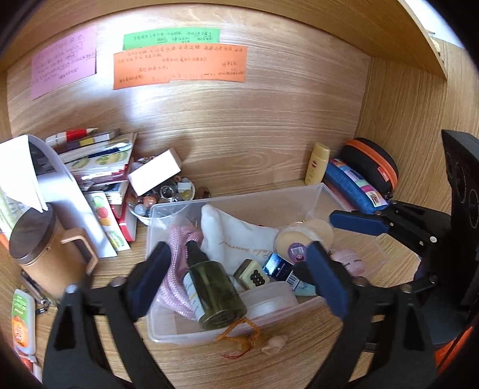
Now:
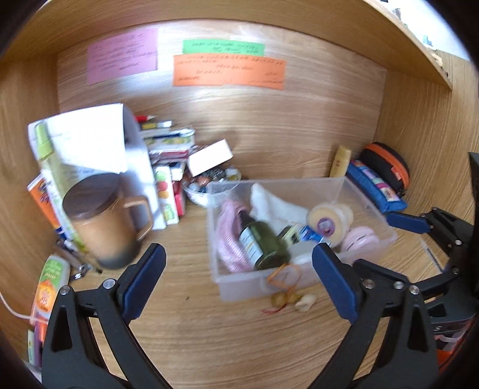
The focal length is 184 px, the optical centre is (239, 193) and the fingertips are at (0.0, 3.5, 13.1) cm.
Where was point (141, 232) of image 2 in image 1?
[90, 263]
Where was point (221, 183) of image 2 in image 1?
[169, 204]
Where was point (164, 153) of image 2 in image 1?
[95, 177]
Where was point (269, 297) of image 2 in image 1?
[230, 339]
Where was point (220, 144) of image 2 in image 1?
[166, 156]
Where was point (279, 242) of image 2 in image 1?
[231, 290]
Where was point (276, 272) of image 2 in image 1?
[228, 331]
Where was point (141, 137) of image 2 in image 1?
[63, 164]
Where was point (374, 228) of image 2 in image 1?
[360, 249]
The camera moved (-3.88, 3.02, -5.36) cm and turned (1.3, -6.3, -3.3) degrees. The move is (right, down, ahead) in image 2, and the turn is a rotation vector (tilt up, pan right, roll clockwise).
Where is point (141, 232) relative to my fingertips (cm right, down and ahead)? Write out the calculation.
In image 1: (90, 263)
Lens distortion: too large to triangulate
Estimated depth ≈ 24.1 cm
Right of the camera ≈ -14.5 cm
Down from the camera ≈ 5.7 cm
From the fingertips = (right, down, depth) − fingertips = (-14.5, 5.7, 24.1) − (0.0, 3.5, 13.1) = (-14.5, 2.2, 11.0) cm
Between the fingers? no
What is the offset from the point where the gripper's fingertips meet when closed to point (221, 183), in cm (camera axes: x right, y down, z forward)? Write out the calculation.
In image 1: (169, 204)
Lens distortion: too large to triangulate
Estimated depth ≈ 27.7 cm
Right of the camera = (x − centre x) × depth / focal length = (221 − 239) × 27.7 / 184 = -2.7 cm
Down from the camera = (y − centre y) × depth / focal length = (183 − 193) × 27.7 / 184 = -1.5 cm
From the fingertips = (right, down, depth) − fingertips = (-2.7, -1.5, 27.7) − (0.0, 3.5, 13.1) = (-2.7, -5.0, 14.6) cm
Between the fingers? no
